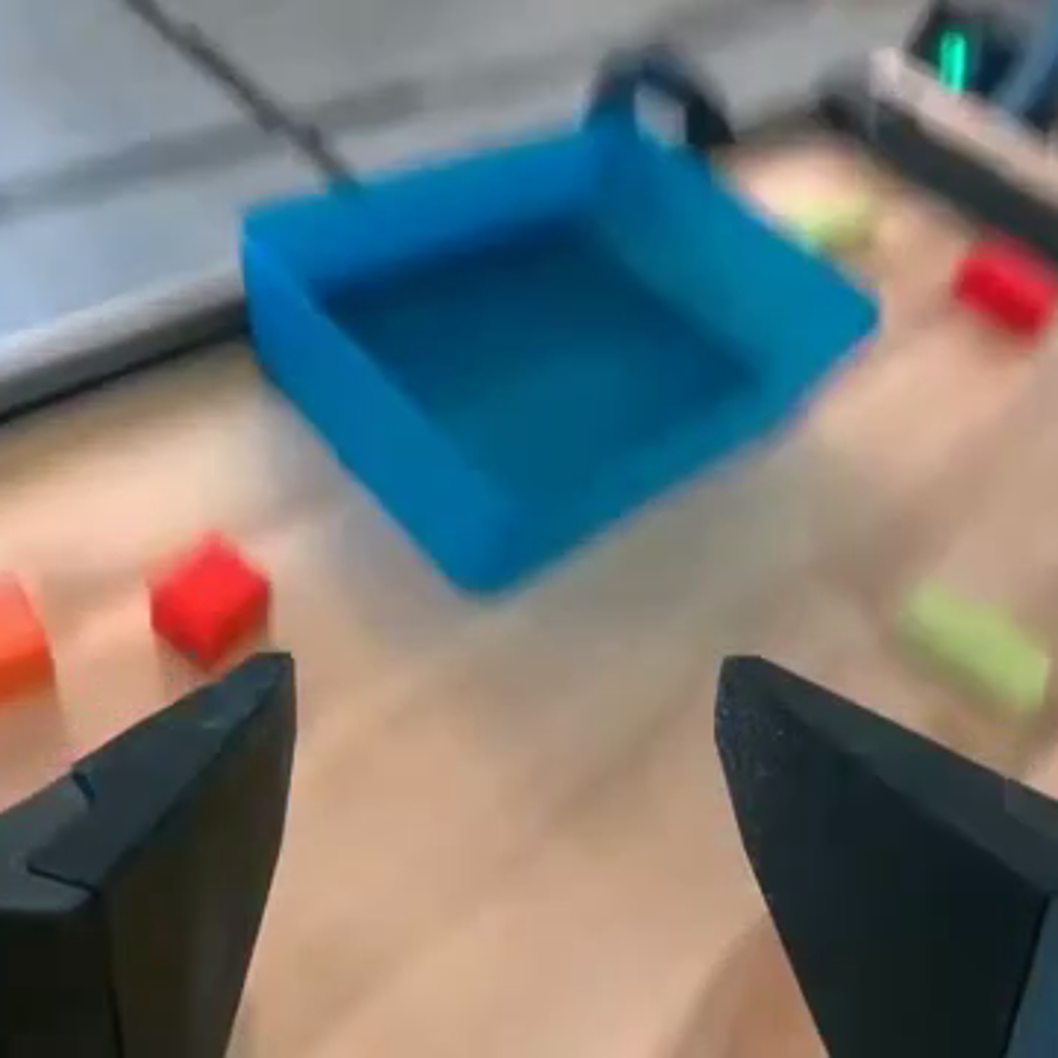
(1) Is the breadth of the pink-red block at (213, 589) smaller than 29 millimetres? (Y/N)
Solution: N.
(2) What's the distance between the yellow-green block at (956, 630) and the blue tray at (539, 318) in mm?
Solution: 245
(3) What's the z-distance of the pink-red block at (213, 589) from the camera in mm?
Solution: 323
